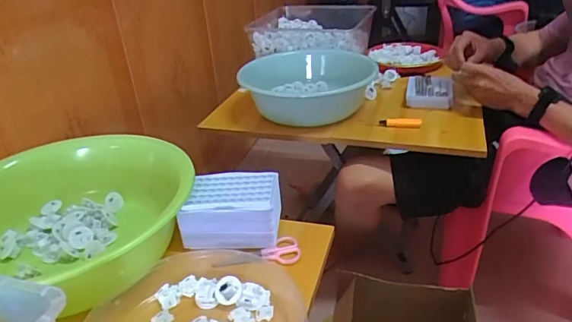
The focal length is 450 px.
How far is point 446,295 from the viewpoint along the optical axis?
850mm

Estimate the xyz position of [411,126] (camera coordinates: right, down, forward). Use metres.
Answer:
(0.255, -0.070, 0.901)

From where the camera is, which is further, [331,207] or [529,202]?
[331,207]

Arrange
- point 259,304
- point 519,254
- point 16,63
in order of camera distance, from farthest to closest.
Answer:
point 519,254 > point 16,63 > point 259,304

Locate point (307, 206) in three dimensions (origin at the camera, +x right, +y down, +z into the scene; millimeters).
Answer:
(73, 152, 1500)

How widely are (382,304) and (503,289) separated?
49.6 cm

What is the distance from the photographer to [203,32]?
4.236ft

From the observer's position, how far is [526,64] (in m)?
1.122

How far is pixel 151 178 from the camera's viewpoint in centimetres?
70.7

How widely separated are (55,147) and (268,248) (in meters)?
0.353

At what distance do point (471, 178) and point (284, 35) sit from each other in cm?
56.2

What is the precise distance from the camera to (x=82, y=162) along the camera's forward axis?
68.3 cm

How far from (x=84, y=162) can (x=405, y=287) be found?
620 mm

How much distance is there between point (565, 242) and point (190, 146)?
3.869 ft

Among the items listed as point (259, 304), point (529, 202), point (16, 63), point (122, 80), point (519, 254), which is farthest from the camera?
point (519, 254)

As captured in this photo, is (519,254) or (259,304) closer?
(259,304)

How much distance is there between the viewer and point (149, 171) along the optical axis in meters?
0.703

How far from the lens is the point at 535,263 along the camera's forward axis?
1.188 meters

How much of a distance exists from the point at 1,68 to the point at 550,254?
1320 millimetres

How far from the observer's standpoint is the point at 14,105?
0.770 metres

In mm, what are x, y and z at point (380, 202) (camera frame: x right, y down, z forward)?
(198, 87, 932)

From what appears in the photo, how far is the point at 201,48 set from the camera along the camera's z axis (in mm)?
1268

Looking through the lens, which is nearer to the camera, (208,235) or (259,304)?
(259,304)
